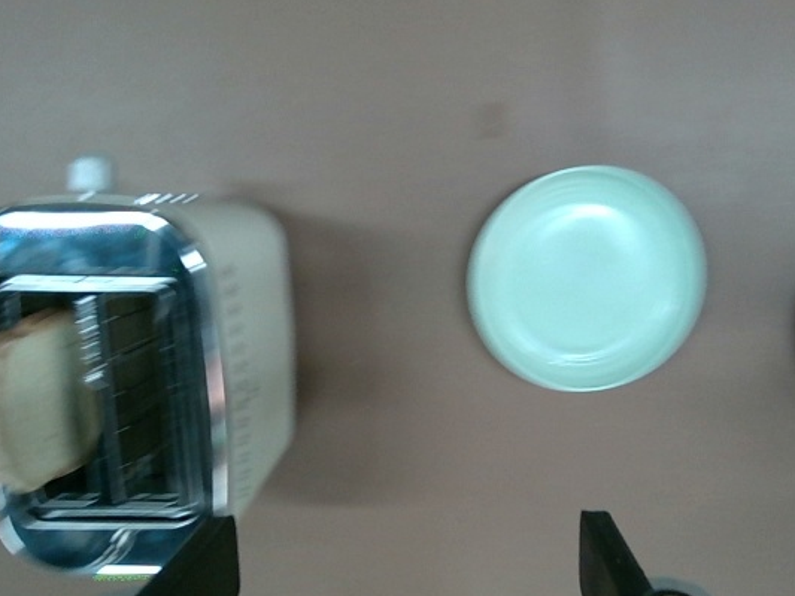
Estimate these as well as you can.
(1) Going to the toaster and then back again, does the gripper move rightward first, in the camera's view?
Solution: no
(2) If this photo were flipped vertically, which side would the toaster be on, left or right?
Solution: left
